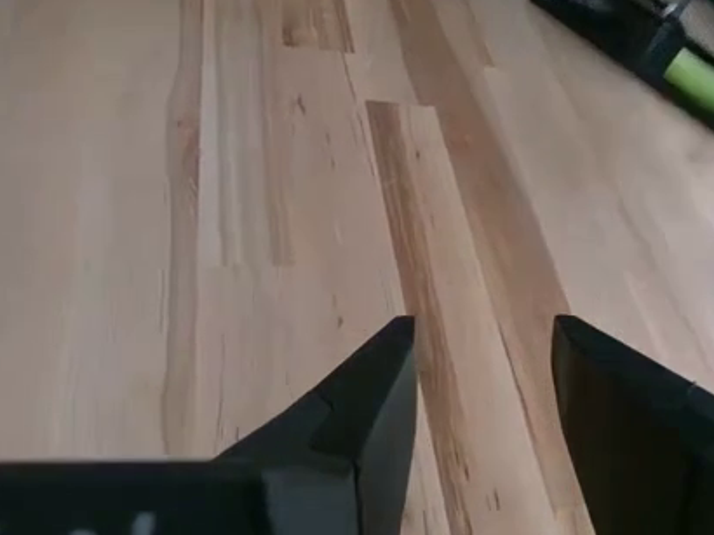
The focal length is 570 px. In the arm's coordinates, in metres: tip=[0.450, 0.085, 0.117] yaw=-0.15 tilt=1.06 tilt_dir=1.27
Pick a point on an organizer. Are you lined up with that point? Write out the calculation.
Organizer: pixel (657, 39)
Where the gripper would land, going straight down: (376, 501)
Error right in the image ≈ 0.190 m
Error up in the image ≈ 0.343 m
Image right, in the arm's axes = (cos(yaw), sin(yaw)) = (cos(-0.15), sin(-0.15)) = (0.989, -0.149)
Image up, in the arm's axes = (-sin(yaw), cos(yaw)) = (0.149, 0.989)
Move = error right * image right + error up * image up = 0.190 * (0.989, -0.149) + 0.343 * (0.149, 0.989) = (0.239, 0.311) m
New position = tip + move = (0.450, 0.085) + (0.239, 0.311) = (0.689, 0.396) m
Length of the move = sqrt(0.239^2 + 0.311^2) = 0.392 m
Lined up (within 0.02 m)? 0.392 >= 0.02, so no
